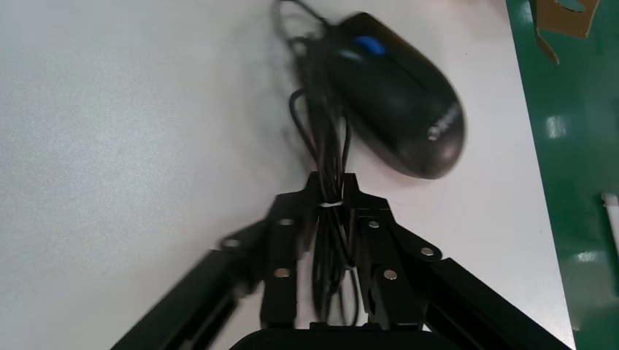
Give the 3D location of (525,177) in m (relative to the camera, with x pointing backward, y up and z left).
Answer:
(-0.246, 0.001, -0.166)

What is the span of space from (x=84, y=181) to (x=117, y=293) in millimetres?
57

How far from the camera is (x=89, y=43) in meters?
0.162

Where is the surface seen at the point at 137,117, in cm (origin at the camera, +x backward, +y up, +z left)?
(-16.5, 3.2, 9.1)

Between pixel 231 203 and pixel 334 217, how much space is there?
64mm

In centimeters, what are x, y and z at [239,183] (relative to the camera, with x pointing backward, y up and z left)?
(-17.7, -0.3, 4.0)

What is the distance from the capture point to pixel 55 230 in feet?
0.491

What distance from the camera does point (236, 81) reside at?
18.2cm

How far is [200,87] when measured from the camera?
17.6 cm

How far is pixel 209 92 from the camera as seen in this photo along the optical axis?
17.7 cm

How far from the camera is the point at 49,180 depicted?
0.151 metres

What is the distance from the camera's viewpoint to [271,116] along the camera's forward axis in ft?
0.612

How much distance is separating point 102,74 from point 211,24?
6.4cm

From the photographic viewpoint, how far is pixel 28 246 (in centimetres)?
14.6

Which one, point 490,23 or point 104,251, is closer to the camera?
point 104,251

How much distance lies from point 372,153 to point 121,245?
5.95 inches

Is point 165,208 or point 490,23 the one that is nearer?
point 165,208

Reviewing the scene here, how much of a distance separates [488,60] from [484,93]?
2.9cm

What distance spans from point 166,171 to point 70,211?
0.153 ft

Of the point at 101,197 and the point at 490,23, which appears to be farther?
the point at 490,23

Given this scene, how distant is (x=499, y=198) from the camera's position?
23.5cm
